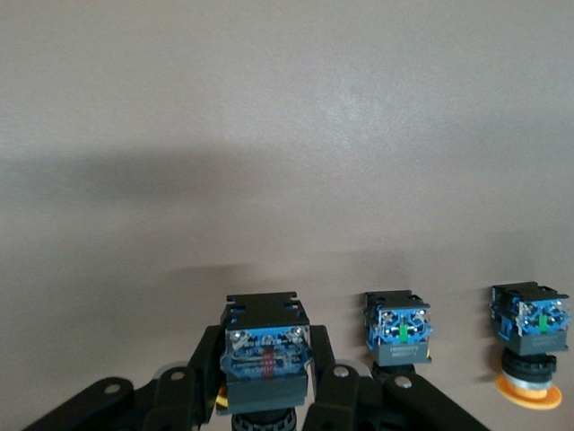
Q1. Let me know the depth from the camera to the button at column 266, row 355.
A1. 0.139 m

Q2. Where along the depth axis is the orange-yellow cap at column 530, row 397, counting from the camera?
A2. 0.235 m

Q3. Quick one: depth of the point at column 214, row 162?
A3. 0.207 m

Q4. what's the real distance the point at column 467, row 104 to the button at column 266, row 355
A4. 0.191 m

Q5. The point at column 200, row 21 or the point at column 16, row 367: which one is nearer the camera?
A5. the point at column 200, row 21

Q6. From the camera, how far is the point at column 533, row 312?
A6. 0.222 m

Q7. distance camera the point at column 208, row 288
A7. 0.222 m

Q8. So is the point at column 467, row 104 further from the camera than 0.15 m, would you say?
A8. yes

